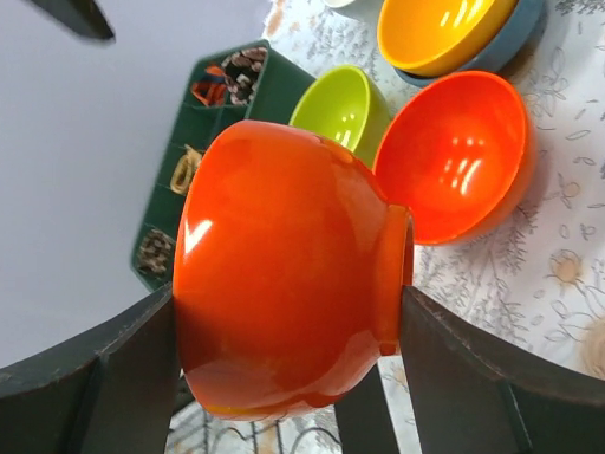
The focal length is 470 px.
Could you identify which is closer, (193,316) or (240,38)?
(193,316)

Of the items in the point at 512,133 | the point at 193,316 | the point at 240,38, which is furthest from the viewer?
the point at 240,38

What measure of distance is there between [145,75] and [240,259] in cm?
62.9

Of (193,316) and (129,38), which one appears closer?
(193,316)

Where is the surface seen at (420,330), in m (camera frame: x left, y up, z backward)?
(-0.030, -0.027, -0.120)

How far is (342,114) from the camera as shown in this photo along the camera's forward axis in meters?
0.430

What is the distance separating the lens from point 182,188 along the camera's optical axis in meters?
0.602

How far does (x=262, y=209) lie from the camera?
0.125 meters

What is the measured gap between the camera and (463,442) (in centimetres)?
8.9

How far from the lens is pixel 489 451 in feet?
0.252

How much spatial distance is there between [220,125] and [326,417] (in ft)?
1.180

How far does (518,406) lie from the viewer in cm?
6.7

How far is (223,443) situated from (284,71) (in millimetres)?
400

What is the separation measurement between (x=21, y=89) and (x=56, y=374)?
0.643 metres

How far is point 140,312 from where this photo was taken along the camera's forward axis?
0.112m

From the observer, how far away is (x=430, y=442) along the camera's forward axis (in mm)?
110

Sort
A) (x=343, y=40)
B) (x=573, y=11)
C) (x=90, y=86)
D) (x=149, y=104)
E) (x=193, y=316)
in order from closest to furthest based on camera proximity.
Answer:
1. (x=193, y=316)
2. (x=573, y=11)
3. (x=343, y=40)
4. (x=90, y=86)
5. (x=149, y=104)

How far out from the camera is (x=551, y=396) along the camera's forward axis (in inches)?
2.37

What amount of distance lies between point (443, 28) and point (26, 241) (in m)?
0.592

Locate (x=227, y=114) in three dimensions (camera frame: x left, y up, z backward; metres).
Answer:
(0.091, 0.137, -0.565)

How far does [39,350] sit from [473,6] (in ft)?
2.319

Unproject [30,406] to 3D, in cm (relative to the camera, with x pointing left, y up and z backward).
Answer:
(3.6, -2.4, -6.0)
